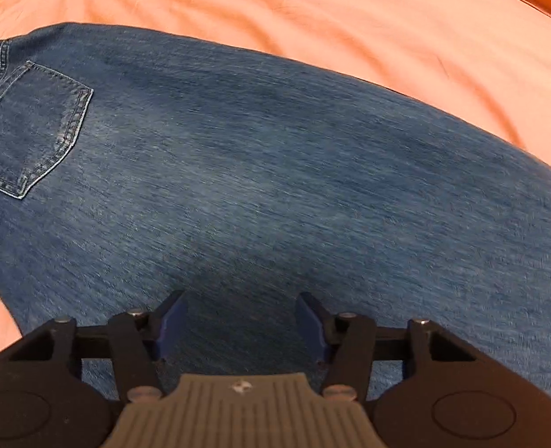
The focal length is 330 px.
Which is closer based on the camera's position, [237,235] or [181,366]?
[181,366]

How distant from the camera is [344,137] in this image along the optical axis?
0.205m

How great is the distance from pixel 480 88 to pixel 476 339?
208 millimetres

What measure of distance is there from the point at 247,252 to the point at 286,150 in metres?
0.069

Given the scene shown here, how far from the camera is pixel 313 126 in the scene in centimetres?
20.9

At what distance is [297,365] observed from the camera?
5.79 inches

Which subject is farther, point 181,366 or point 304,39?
point 304,39

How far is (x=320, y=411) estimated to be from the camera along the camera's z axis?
0.170 feet

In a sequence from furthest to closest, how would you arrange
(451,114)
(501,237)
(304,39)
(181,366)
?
(304,39), (451,114), (501,237), (181,366)

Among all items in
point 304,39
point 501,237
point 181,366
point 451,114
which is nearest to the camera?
point 181,366

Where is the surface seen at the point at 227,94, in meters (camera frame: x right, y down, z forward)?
(-0.033, -0.093, 0.221)

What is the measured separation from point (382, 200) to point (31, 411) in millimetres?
188

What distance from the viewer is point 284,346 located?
6.17 inches

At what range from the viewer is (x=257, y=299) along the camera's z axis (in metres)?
0.169

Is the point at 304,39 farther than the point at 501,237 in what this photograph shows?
Yes

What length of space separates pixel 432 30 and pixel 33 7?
0.600m

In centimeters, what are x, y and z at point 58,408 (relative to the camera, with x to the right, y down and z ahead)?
(-3.9, 3.4, 4.4)

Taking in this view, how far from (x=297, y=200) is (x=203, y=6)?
0.252m

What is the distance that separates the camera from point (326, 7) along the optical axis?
10.90 inches

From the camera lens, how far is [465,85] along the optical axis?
234mm

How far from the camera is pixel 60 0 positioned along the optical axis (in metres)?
0.351

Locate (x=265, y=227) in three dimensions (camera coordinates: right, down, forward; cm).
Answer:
(-0.6, 0.2, 18.4)

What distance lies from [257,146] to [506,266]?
0.580 feet
